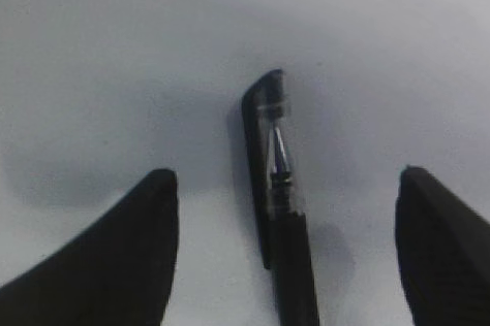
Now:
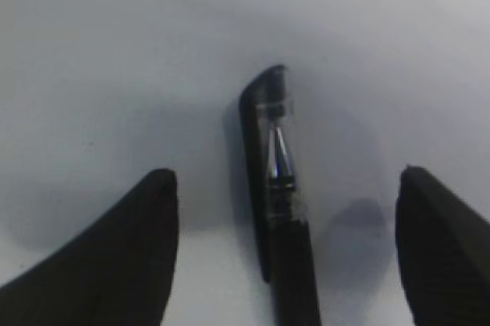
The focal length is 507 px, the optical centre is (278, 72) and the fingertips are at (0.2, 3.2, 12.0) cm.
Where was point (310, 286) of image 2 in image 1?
[307, 275]
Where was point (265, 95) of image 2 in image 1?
[265, 97]
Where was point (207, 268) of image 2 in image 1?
[209, 250]
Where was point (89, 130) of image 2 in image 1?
[101, 121]
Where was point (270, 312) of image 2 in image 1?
[270, 297]
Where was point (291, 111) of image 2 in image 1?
[288, 112]
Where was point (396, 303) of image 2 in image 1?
[385, 291]
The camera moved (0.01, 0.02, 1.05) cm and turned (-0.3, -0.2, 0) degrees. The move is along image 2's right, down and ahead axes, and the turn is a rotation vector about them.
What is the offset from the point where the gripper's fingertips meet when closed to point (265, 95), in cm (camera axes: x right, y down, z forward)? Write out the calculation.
In image 1: (265, 97)
Lens distortion: small
With the camera's turn undone = (265, 97) rotated by (0.3, 0.2, 0) degrees = (267, 94)
Parallax in x = 267 - 265 = 2 px, too small to triangulate
Estimated depth: about 12.1 cm
Right of the camera = (x - centre x) * depth / focal length = (265 - 278) * 12.1 / 507 = -0.3 cm
Down from the camera = (y - centre y) * depth / focal length = (95 - 72) * 12.1 / 507 = 0.5 cm
From the fingertips = (right, down, depth) - fingertips = (-0.3, 0.5, 12.1) - (0.2, 3.2, 12.0) = (-0.5, -2.7, 0.1) cm
Would the fingertips close on that exact spot? no
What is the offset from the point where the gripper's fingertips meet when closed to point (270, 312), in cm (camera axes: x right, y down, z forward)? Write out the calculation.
In image 1: (270, 297)
Lens distortion: small
With the camera's turn undone = (270, 297) rotated by (0.3, 0.2, 0) degrees = (272, 294)
Parallax in y = 294 - 312 = -18 px
Pixels from centre = 294 - 72 = 222 px
Depth = (focal length * move down - pixels from centre * move ahead) / parallax = (507 * 0.02 - 222 * 1.05) / (-18) = (10.14 - 233.1) / (-18) = -222.96 / (-18) = 12.4 cm
Right of the camera = (x - centre x) * depth / focal length = (270 - 278) * 12.4 / 507 = -0.2 cm
Down from the camera = (y - centre y) * depth / focal length = (312 - 72) * 12.4 / 507 = 5.9 cm
From the fingertips = (right, down, depth) - fingertips = (-0.2, 5.9, 12.4) - (0.2, 3.2, 12.0) = (-0.4, 2.7, 0.4) cm
Would the fingertips close on that exact spot? no
